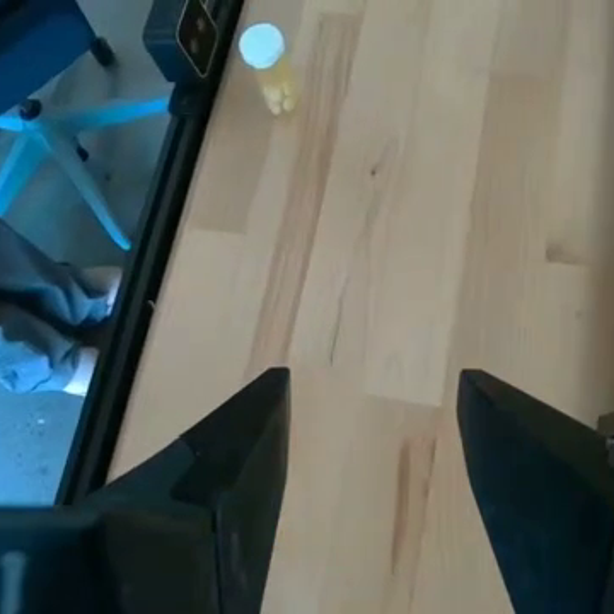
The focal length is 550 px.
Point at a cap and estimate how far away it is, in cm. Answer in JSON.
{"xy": [263, 40], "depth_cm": 33.1}
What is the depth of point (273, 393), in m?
0.093
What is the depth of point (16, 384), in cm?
106.7
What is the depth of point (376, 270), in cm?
34.3
